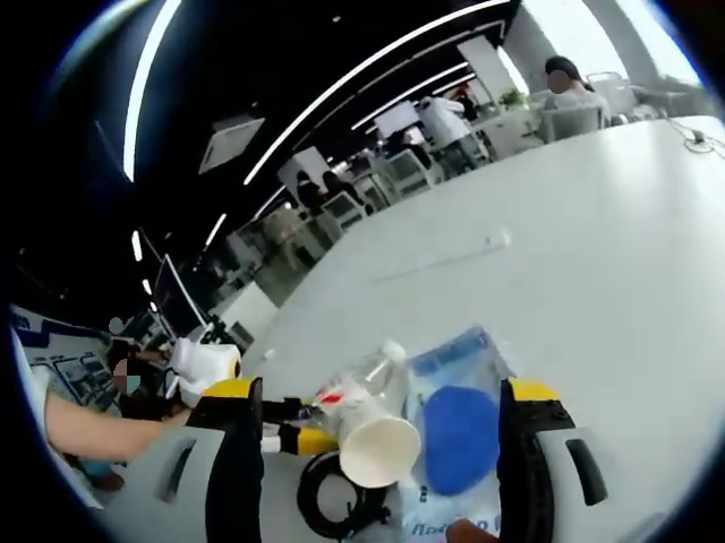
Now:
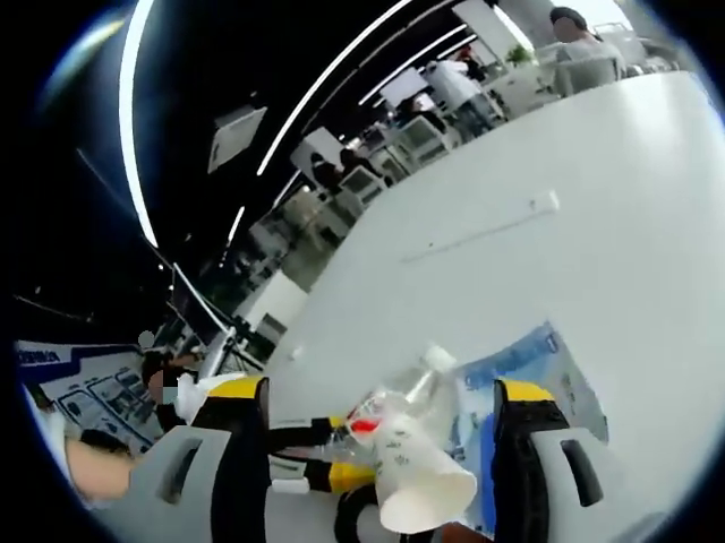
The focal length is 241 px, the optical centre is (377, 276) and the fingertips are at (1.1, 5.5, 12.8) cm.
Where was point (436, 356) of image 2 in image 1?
[393, 350]
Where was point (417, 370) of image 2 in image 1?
[376, 359]
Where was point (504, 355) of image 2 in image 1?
[445, 349]
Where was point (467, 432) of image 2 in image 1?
[414, 408]
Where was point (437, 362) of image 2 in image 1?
[393, 354]
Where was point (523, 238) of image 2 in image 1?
[476, 266]
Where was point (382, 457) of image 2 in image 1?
[345, 416]
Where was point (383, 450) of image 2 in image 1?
[346, 412]
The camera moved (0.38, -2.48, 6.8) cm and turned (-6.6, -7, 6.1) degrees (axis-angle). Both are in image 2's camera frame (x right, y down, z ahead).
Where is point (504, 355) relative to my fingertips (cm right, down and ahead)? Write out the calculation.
Same point in image 1: (445, 349)
Lens distortion: too large to triangulate
Estimated depth ~ 17.4 cm
Right of the camera ~ 10.7 cm
Down from the camera ~ 6.7 cm
Offset = (right, down, depth) - fingertips = (10.7, 6.7, 17.4) - (1.1, 5.5, 12.8) = (9.6, 1.2, 4.6) cm
Would the fingertips close on that exact spot? no
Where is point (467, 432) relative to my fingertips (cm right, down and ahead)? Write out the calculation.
Same point in image 1: (414, 408)
Lens distortion: too large to triangulate
Estimated depth ~ 15.9 cm
Right of the camera ~ 7.5 cm
Down from the camera ~ 13.1 cm
Offset = (right, down, depth) - fingertips = (7.5, 13.1, 15.9) - (1.1, 5.5, 12.8) = (6.4, 7.6, 3.1) cm
Would the fingertips close on that exact spot? no
